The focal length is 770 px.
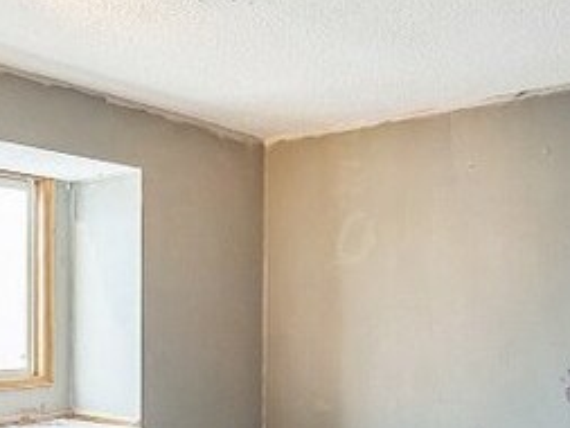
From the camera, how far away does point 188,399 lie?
14.7 ft

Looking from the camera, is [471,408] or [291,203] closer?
[471,408]

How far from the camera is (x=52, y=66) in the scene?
152 inches

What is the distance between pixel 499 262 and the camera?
3.90m

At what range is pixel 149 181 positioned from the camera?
445cm

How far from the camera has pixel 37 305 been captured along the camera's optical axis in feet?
15.3

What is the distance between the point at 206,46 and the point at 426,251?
164cm

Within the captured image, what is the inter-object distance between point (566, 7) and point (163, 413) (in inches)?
117

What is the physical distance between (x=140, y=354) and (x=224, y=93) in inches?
58.6

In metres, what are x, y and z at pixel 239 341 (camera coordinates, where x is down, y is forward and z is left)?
(0.81, 4.84, 0.27)

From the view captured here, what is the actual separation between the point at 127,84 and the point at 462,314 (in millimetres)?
2097

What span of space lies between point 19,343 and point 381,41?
2.74 meters

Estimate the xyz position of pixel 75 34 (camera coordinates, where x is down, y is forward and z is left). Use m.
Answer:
(-0.72, 3.40, 0.84)

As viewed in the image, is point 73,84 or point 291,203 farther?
point 291,203

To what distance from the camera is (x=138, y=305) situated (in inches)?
171

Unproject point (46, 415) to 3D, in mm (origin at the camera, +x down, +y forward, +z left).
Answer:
(1189, 4574, 1377)

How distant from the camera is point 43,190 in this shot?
4757 millimetres

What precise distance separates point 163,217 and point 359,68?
1.51 meters

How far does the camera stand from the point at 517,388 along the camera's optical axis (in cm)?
377

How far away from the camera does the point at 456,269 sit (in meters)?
4.09

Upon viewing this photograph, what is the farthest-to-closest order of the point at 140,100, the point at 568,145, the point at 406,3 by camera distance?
1. the point at 140,100
2. the point at 568,145
3. the point at 406,3

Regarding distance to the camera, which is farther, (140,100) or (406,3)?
(140,100)

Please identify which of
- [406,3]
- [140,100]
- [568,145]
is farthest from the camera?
[140,100]
